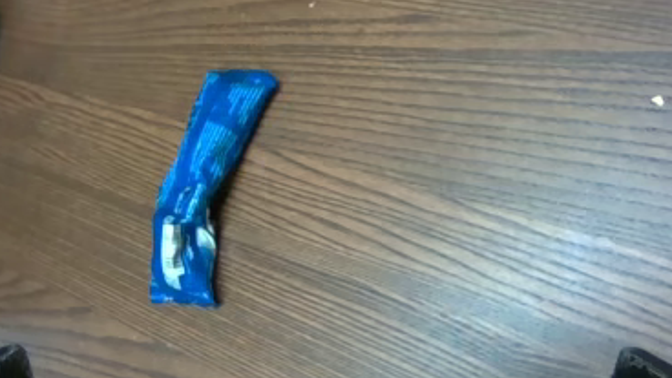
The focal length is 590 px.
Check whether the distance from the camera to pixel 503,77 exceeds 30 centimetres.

yep

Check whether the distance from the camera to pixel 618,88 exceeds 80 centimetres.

nope

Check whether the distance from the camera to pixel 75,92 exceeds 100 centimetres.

nope

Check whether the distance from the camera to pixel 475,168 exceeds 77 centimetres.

nope

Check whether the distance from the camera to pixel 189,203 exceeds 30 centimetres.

yep

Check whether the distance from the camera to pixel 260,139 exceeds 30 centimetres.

yep

